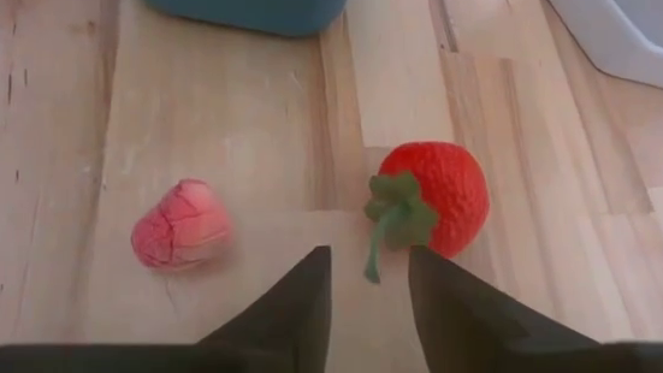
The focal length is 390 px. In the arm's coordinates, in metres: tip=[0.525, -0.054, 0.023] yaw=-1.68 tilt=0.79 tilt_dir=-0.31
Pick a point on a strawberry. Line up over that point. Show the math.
Strawberry: pixel (437, 197)
Spot straight below the gripper: (352, 278)
Error right in the picture ≈ 0.019 m
Error up in the picture ≈ 0.019 m
Picture right, in the arm's axes = (cos(yaw), sin(yaw)) = (cos(-1.68), sin(-1.68)) = (-0.109, -0.994)
Picture up, in the arm's axes = (-sin(yaw), cos(yaw)) = (0.994, -0.109)
Move = error right × picture right + error up × picture up = 0.019 × (-0.109, -0.994) + 0.019 × (0.994, -0.109) = (0.017, -0.021) m
New position = tip + move = (0.525, -0.054) + (0.017, -0.021) = (0.542, -0.075) m
Distance to move = √(0.017² + (-0.021)²) = 0.027 m
Lined up already (within 0.02 m)? 0.027 ≥ 0.02, so no
